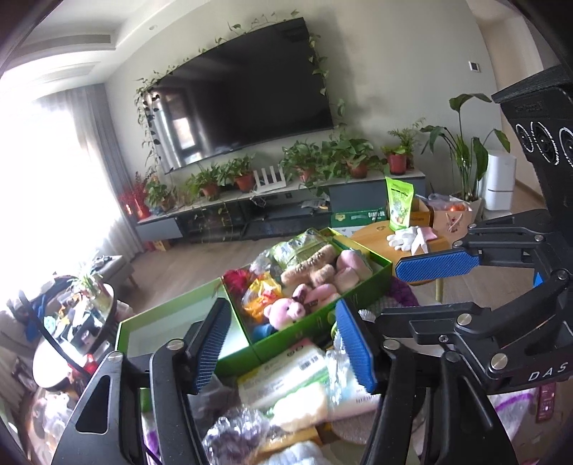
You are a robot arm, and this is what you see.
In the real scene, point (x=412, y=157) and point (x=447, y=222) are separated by 0.51 metres, point to point.
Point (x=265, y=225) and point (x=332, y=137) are 0.83 metres apart.
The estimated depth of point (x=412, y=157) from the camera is 1.26 metres.
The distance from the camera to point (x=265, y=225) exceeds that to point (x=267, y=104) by 0.33 metres.
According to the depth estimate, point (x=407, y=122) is 1.23 metres from the camera.
